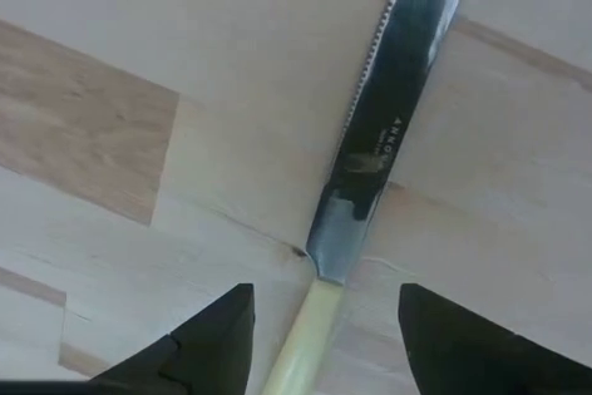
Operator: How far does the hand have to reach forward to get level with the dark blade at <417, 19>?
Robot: 1.3 cm
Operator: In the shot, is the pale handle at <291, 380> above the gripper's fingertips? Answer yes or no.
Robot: no
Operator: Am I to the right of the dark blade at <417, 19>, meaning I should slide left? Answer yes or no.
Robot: no
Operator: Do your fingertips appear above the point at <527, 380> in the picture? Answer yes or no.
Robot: yes
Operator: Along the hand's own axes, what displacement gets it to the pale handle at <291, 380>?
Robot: left: 1.0 cm; down: 5.0 cm; forward: 2.6 cm
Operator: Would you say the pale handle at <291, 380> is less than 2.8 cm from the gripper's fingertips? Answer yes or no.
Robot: no
